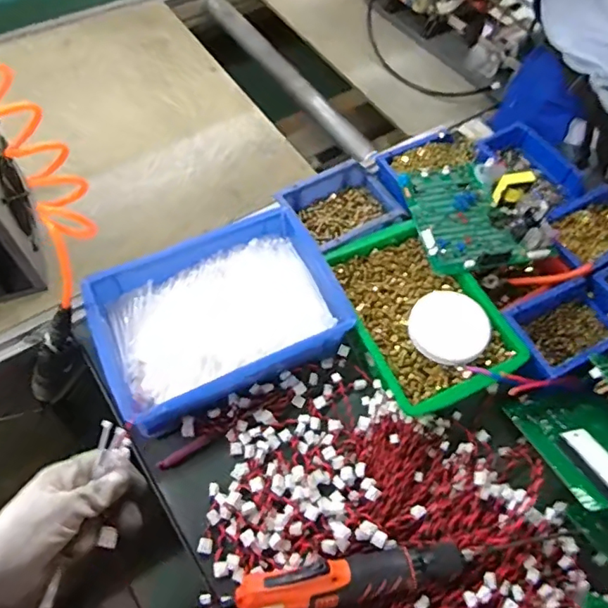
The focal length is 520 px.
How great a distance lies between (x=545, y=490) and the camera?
61.9 cm

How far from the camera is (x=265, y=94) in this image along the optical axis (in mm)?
1729

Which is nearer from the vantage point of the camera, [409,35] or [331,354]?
[331,354]

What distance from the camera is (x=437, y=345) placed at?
64.9 centimetres

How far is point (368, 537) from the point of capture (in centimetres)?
55.6

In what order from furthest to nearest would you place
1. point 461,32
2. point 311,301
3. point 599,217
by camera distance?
point 461,32
point 599,217
point 311,301

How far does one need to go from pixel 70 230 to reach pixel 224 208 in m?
0.294

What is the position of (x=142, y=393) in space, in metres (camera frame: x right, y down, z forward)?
(-0.190, 0.104, 0.611)

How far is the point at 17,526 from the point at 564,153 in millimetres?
855

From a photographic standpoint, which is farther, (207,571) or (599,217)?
(599,217)

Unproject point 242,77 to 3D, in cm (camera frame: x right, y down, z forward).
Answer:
(-20.5, -75.2, 171.6)

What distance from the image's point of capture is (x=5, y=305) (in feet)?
2.344

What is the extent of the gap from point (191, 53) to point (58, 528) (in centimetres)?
91.9

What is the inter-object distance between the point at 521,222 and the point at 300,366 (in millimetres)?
363

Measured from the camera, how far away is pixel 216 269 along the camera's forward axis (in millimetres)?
703

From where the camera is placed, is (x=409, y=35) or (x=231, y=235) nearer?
(x=231, y=235)

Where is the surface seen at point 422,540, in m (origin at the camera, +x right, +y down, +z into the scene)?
(0.130, 0.259, 0.575)

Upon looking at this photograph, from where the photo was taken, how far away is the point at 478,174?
2.524 feet

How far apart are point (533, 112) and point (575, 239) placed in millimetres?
233

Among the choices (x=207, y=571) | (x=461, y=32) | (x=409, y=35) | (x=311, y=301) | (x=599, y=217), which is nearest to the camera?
(x=207, y=571)

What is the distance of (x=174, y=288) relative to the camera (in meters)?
0.691

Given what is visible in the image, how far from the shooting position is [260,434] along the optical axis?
0.633 meters

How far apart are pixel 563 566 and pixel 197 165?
76.3 cm
